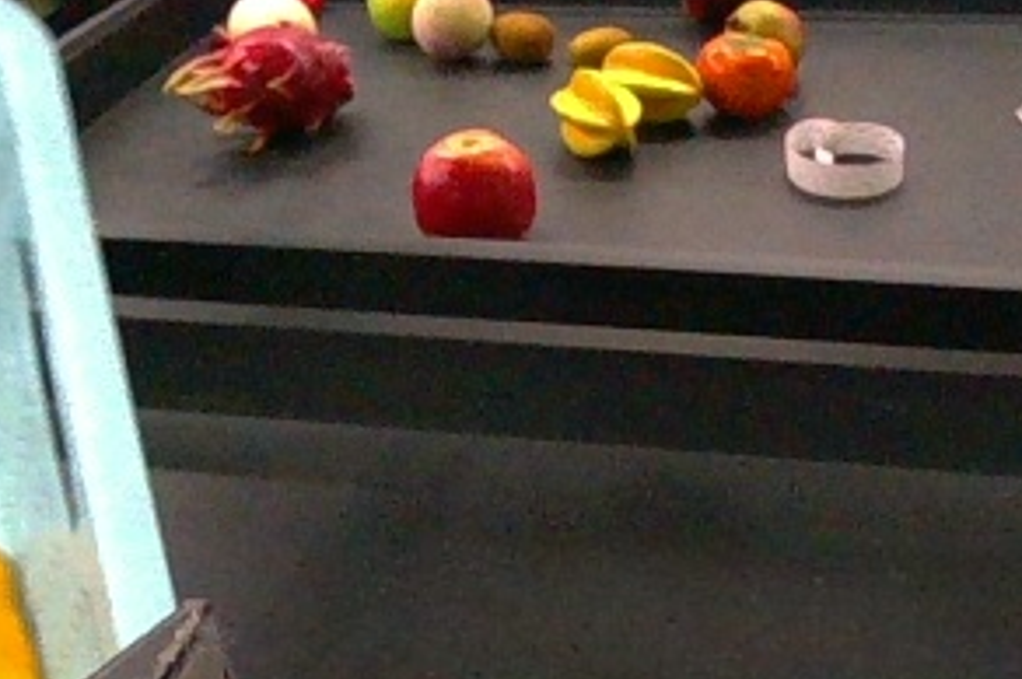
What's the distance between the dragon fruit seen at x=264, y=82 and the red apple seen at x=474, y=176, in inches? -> 11.4 in
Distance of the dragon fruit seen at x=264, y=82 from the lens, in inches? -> 48.3 in
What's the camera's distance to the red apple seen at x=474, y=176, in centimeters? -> 105.2 cm
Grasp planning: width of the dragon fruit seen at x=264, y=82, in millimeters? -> 123 mm
